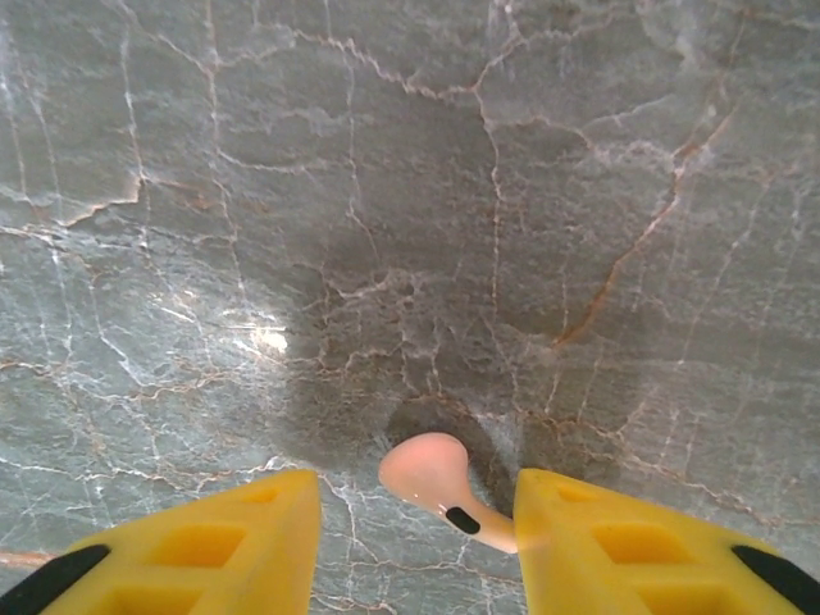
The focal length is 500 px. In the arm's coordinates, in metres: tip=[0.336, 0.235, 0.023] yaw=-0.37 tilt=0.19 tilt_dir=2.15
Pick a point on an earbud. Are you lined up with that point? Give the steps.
Earbud: at (423, 470)
Spot straight below the gripper: (417, 490)
Gap right in the picture ≈ 0.000 m
Gap up in the picture ≈ 0.004 m
Picture right, in the arm's axes = (cos(yaw), sin(yaw)) = (cos(-0.37), sin(-0.37)) = (0.932, -0.362)
Picture up, in the arm's axes = (-sin(yaw), cos(yaw)) = (0.362, 0.932)
Move = gap right * picture right + gap up * picture up = 0.000 * (0.932, -0.362) + 0.004 * (0.362, 0.932) = (0.001, 0.004) m
Goal = tip + move = (0.336, 0.235) + (0.001, 0.004) = (0.337, 0.239) m
Distance to move = sqrt(0.001^2 + 0.004^2) = 0.004 m
Lined up (within 0.02 m)? 0.004 < 0.02, so yes
